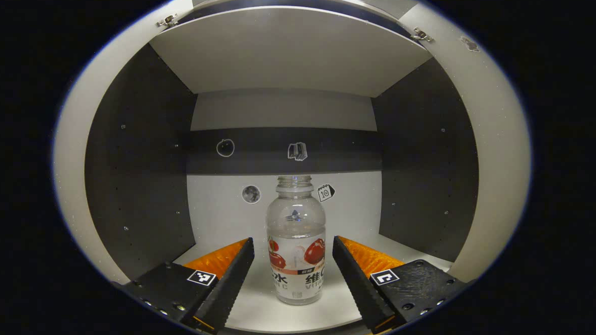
How far does the spot at column 220, row 205 lie from the point of view of this shot (cm)?
approx. 31.2 cm

Could you check if the spot at column 398, row 219 is closer to the camera than 50 cm? Answer yes or no.
yes

How far into the scene is the spot at column 358, row 173, counting from the camera (cm)?
approx. 36.5 cm

For this image, determine the depth of the spot at column 235, row 218. Use cm.
approx. 31.9 cm

How far is the spot at column 415, row 113 from the spot at column 358, row 173 (cm)?
approx. 20.6 cm

What depth does the camera see the spot at column 215, row 95 at (cm)?
approx. 31.0 cm

Find the distance between the spot at column 215, row 95 and the spot at column 398, row 219. Use cm.
approx. 53.6 cm

